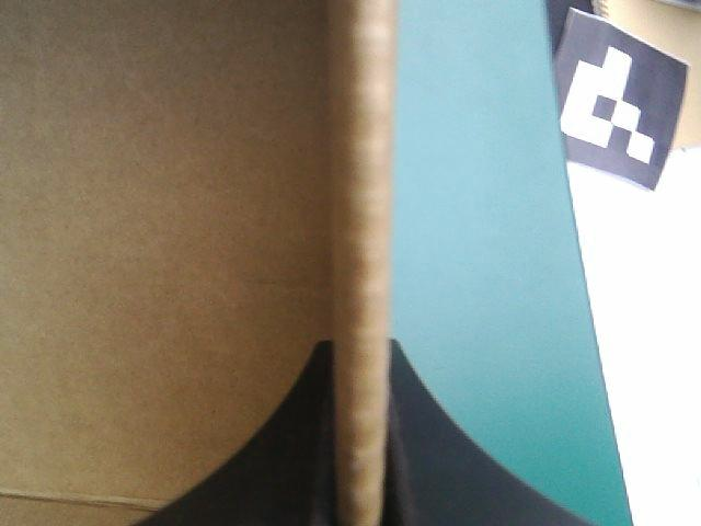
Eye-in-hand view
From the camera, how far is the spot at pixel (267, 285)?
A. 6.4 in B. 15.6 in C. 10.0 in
A.
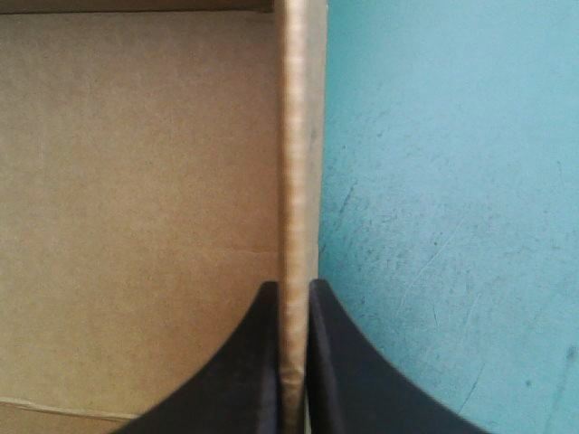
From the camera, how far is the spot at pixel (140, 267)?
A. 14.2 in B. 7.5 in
B.
